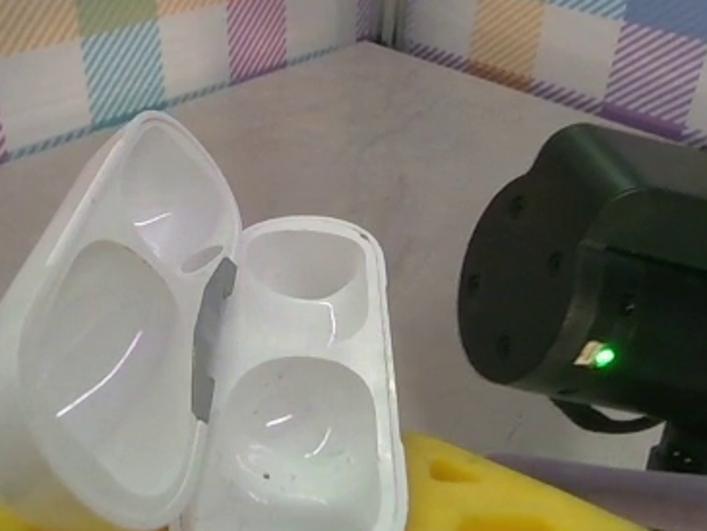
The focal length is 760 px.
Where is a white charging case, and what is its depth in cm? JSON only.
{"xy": [184, 367], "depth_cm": 7.6}
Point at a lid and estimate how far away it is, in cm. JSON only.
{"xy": [90, 386], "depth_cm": 6.5}
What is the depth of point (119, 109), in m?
0.759
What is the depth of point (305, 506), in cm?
6.9
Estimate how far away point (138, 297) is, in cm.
7.7
